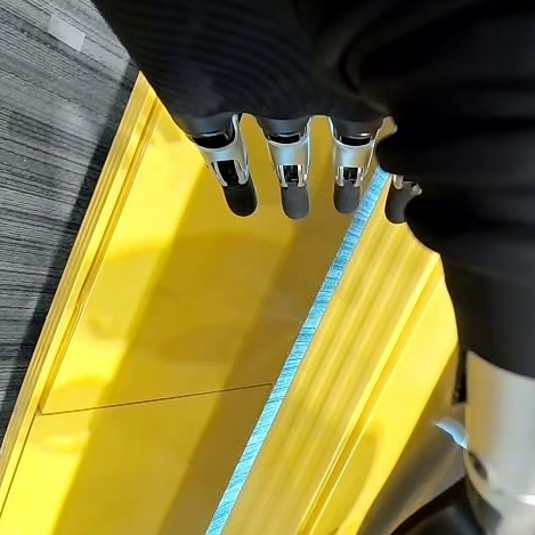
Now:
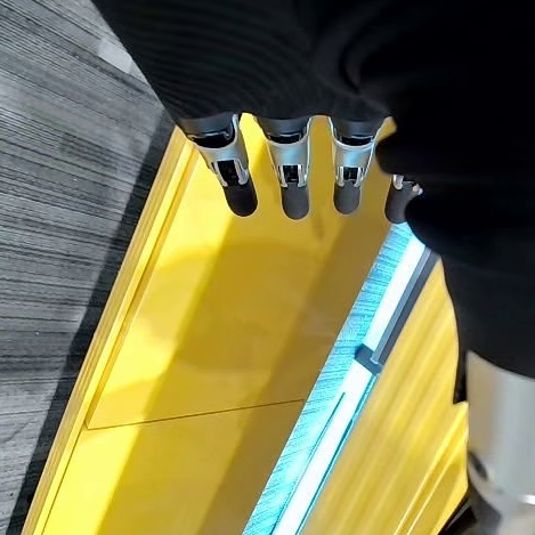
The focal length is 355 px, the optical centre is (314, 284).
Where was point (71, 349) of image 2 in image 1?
[25, 337]
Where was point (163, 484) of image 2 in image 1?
[126, 471]
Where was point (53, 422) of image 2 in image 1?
[7, 413]
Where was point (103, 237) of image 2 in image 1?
[56, 221]
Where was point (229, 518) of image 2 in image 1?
[197, 504]
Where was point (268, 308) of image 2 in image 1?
[231, 293]
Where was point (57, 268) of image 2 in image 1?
[8, 253]
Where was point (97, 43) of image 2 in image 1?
[47, 20]
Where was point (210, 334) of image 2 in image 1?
[170, 318]
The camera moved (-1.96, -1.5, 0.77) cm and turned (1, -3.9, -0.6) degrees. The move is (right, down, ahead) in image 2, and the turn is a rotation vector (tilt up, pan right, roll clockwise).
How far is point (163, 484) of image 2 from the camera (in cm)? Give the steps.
Match in image 1: (126, 471)
Lens distortion: small
With the camera's turn undone = (126, 471) rotated by (-1, 3.9, 0.6) degrees = (152, 471)
Disparity in y = 471 - 484 = -13 px
Pixels from centre = 471 - 284 = 187 px
Depth = (focal length × move down - pixels from centre × move ahead) / disparity = (355 × (-1.5) - 187 × 0.77) / (-13) = (-532.5 - 143.99) / (-13) = -676.49 / (-13) = 52.0 cm
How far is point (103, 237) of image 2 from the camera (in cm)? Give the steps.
Match in image 1: (56, 221)
Lens distortion: small
With the camera's turn undone = (56, 221) rotated by (-1, 3.9, 0.6) degrees = (93, 228)
Disparity in x = 93 - 103 = -10 px
Pixels from centre = 93 - 314 = -221 px
Depth = (focal length × move right - pixels from centre × move ahead) / disparity = (355 × (-1.96) - (-221) × 0.77) / (-10) = (-695.8 - (-170.17)) / (-10) = -525.63 / (-10) = 52.6 cm
